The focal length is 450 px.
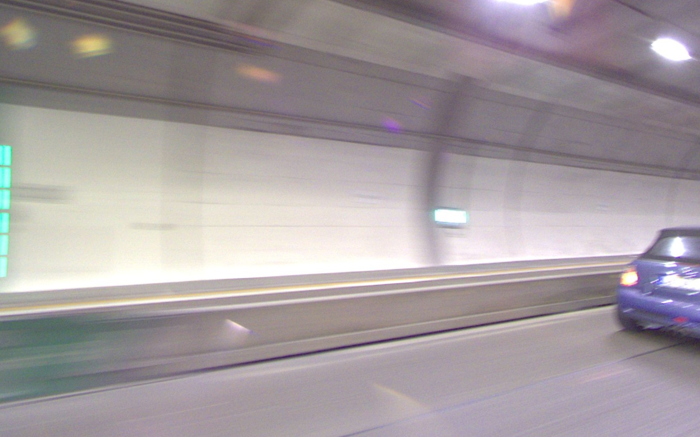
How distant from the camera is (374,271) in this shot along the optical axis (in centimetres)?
1049

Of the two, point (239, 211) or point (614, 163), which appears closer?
point (239, 211)

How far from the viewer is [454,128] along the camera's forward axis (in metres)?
12.0

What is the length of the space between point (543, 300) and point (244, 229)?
229 inches

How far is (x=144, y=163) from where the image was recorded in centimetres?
830

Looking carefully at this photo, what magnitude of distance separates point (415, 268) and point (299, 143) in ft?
13.8

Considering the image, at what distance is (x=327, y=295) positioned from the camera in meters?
7.91

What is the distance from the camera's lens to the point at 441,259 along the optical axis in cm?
1219

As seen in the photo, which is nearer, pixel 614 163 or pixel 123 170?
pixel 123 170

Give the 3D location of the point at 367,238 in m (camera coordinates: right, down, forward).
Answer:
(0.43, 0.47, 11.07)

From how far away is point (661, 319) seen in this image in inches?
173

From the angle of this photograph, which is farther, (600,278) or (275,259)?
(275,259)

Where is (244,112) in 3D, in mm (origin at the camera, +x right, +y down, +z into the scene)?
(-2148, -2071, 8995)

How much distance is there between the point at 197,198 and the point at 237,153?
1.21 m

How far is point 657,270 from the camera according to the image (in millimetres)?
4539

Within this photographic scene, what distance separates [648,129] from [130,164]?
1685 cm

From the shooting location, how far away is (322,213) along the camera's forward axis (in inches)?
411

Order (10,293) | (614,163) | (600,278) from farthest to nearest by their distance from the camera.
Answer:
(614,163), (10,293), (600,278)

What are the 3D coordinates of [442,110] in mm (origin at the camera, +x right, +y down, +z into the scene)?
(2333, -2656, 11496)

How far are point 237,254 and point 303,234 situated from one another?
1.62 m

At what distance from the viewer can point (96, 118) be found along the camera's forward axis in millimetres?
7720

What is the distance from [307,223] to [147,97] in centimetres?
412

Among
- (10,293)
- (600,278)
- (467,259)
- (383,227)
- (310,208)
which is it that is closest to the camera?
(600,278)
